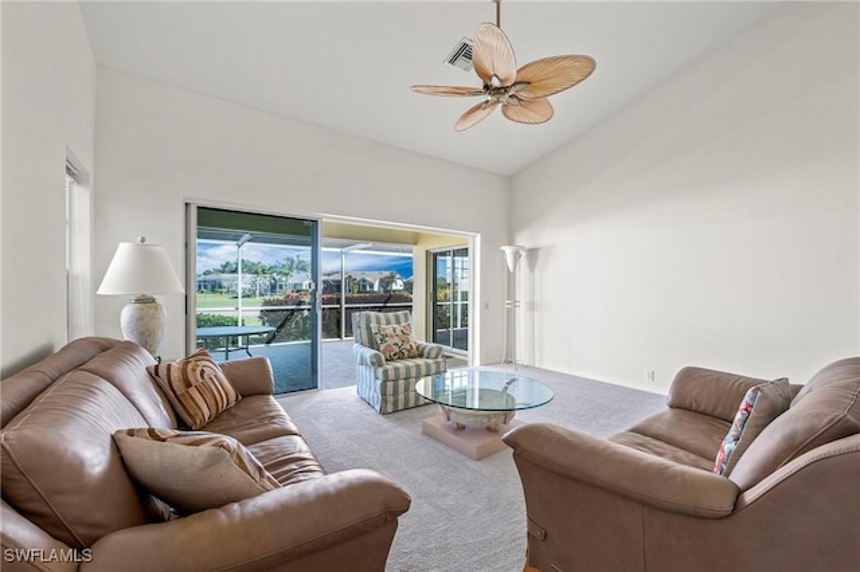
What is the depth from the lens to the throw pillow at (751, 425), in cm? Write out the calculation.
Edges: (790, 384), (712, 471)
Actual size across the view ~ 41.8 cm
Size in pixels = sqrt((790 - 712)**2 + (471 - 384)**2) = 117 px
Focal length ~ 380 px
Distance = focal length * actual size / size in pixels = 380 * 41.8 / 117 = 135.8 cm
